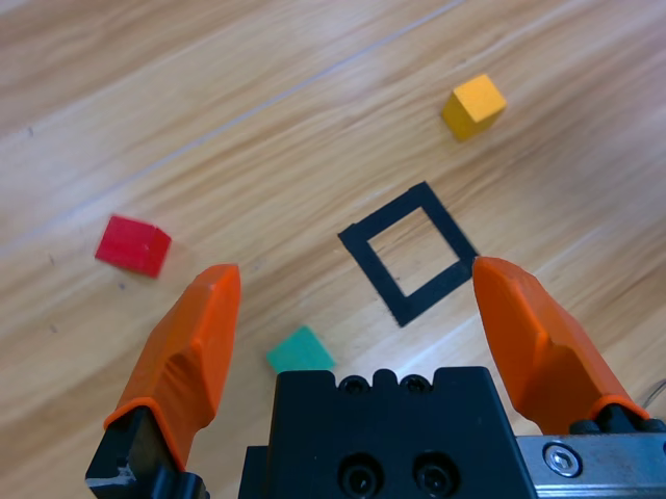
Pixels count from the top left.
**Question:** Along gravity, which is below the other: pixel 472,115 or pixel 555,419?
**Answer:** Pixel 472,115.

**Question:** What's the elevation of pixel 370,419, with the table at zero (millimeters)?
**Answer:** About 293 millimeters.

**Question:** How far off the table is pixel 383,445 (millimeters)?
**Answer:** About 297 millimeters.

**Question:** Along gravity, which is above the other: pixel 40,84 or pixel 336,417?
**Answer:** Pixel 336,417.

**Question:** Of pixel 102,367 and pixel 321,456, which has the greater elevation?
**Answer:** Pixel 321,456.

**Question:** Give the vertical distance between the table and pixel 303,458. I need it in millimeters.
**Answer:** About 297 millimeters.

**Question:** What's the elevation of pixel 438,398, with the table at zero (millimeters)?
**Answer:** About 290 millimeters.

